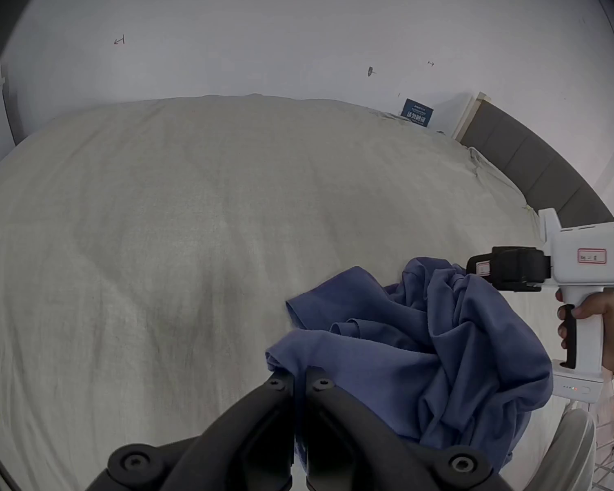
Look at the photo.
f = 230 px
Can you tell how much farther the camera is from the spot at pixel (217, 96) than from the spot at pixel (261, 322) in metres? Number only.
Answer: 0.481
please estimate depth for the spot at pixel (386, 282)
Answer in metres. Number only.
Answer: 0.258
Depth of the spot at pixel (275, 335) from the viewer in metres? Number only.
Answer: 0.190
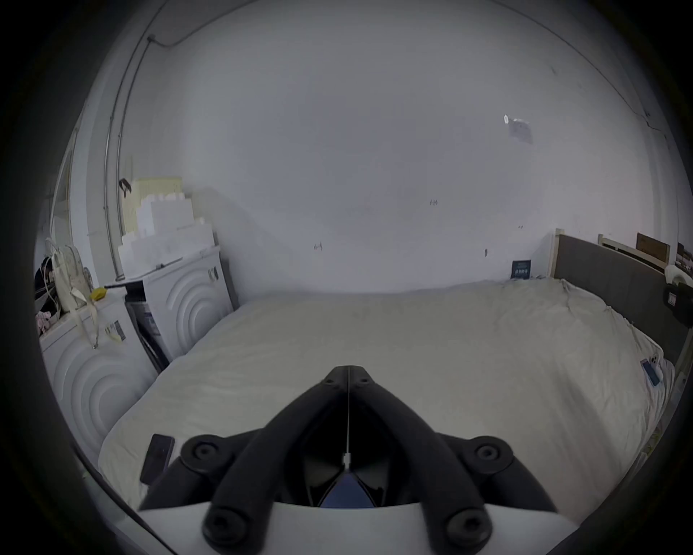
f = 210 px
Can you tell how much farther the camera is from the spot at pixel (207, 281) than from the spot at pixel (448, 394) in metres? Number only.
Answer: 0.530
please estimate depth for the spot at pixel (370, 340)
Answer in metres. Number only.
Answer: 0.689
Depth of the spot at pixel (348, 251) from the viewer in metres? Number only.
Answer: 1.115
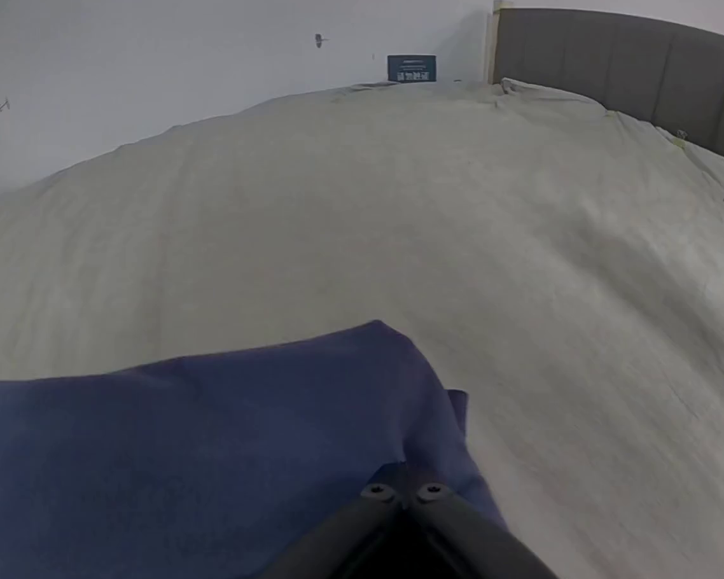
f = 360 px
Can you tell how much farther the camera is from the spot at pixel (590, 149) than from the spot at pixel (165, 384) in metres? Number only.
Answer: 0.318
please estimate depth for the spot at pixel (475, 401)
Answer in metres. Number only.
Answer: 0.165
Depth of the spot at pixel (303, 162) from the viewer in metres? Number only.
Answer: 0.428
